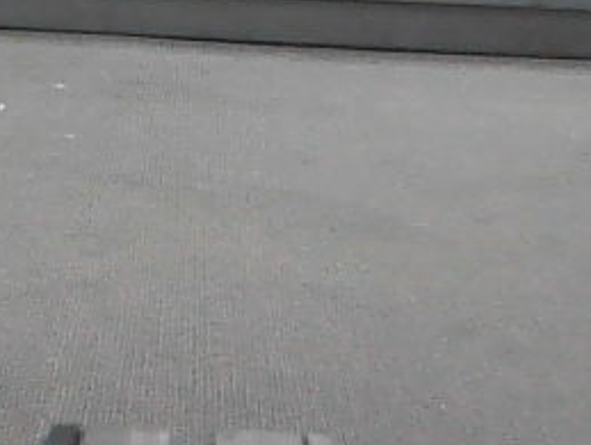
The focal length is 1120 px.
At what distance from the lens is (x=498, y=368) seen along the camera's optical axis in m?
0.456

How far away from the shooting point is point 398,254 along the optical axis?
1.823 feet

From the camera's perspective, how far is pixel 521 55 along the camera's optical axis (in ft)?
3.211

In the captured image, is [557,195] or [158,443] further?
[557,195]

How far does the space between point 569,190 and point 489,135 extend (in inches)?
3.91

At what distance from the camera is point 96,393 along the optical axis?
1.316 feet

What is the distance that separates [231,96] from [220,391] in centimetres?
41.0

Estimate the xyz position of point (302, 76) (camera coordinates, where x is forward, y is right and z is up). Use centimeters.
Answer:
(86.5, 0.5, 11.1)

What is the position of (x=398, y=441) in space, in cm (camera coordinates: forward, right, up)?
(39.4, 3.5, -7.6)

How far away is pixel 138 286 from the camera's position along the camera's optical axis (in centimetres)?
49.1

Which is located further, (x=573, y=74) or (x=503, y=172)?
(x=573, y=74)

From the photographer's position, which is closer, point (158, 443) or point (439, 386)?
point (158, 443)

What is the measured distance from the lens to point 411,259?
55.4 centimetres

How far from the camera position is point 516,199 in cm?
64.8

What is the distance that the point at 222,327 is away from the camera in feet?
1.520

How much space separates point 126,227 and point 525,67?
19.25 inches

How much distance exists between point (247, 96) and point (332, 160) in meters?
0.138

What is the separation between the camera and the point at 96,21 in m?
0.930

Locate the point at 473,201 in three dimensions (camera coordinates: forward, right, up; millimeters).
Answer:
(638, 97, 11)

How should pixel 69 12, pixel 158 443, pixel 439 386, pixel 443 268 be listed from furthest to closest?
pixel 69 12, pixel 443 268, pixel 439 386, pixel 158 443

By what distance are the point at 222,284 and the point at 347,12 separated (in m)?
0.494

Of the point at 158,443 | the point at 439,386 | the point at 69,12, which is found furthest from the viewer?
the point at 69,12

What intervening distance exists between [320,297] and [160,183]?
0.515 ft
